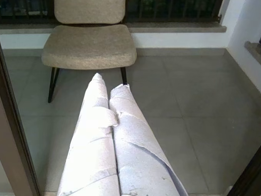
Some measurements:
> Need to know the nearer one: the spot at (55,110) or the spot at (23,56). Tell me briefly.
Going with the spot at (55,110).
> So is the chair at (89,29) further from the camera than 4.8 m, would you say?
Nope
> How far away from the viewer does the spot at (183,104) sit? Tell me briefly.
Approximately 1.90 m.
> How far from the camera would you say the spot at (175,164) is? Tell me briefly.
Somewhere near 1.51 m.
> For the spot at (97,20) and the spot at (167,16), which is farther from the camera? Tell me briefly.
The spot at (167,16), by depth.
